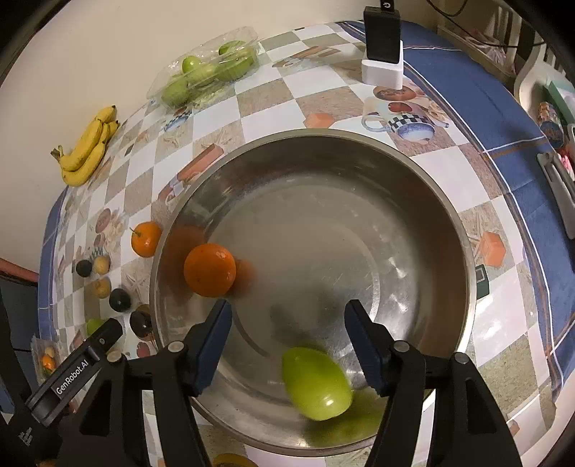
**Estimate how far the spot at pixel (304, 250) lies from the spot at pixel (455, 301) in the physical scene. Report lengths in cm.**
11.4 centimetres

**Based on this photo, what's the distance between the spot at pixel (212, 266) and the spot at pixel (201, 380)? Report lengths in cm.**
9.2 centimetres

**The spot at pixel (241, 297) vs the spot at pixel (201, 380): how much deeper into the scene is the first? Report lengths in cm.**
10.4 centimetres

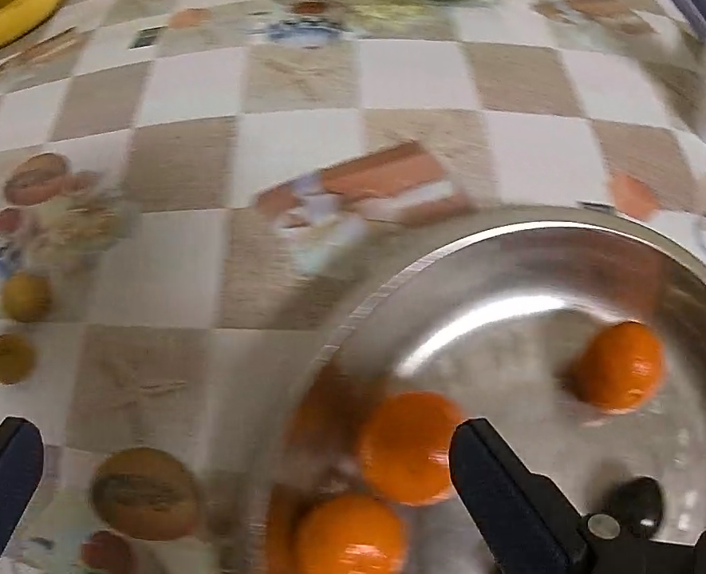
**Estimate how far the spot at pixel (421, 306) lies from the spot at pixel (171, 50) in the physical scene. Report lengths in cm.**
24.1 centimetres

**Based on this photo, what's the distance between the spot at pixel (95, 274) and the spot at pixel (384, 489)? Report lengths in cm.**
17.2 centimetres

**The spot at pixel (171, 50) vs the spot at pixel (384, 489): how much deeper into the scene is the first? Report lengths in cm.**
12.8 centimetres

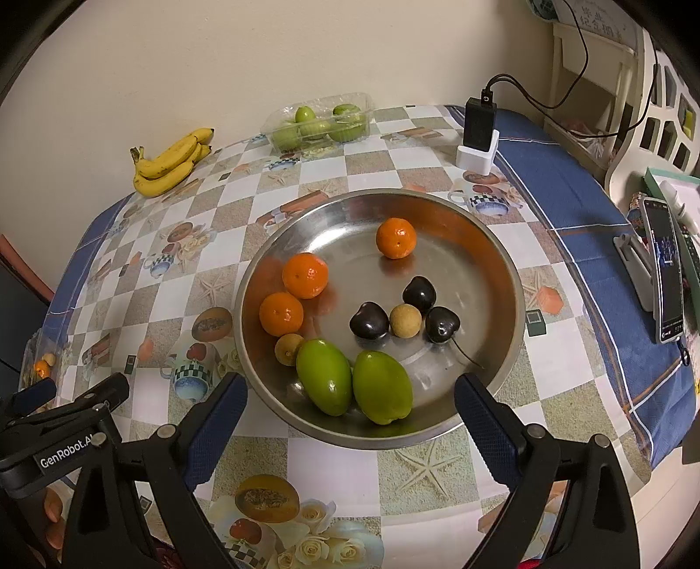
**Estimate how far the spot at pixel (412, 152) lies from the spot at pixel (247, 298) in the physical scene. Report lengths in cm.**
31.0 centimetres

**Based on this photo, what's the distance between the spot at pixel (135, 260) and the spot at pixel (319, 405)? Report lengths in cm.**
40.4 centimetres

